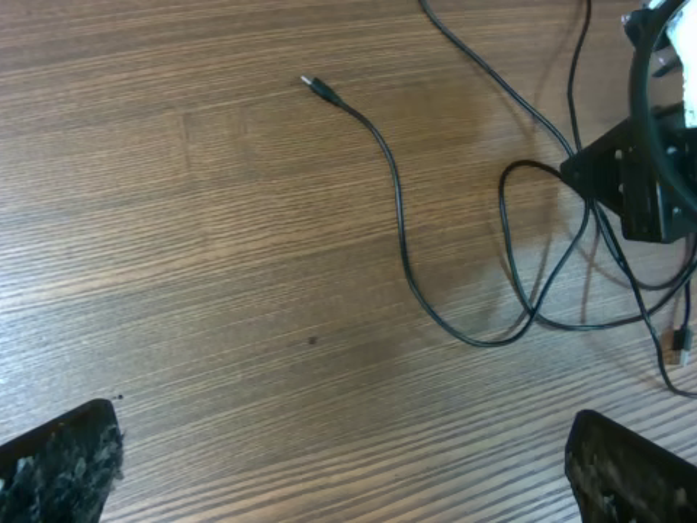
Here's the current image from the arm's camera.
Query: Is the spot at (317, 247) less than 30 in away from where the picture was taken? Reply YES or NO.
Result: YES
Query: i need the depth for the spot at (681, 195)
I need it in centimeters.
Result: Roughly 22.8 cm
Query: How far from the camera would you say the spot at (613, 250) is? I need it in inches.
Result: Roughly 14.1 in
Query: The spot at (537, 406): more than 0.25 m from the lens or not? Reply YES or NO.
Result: YES
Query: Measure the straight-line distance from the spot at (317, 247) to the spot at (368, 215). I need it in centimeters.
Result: Roughly 4.1 cm
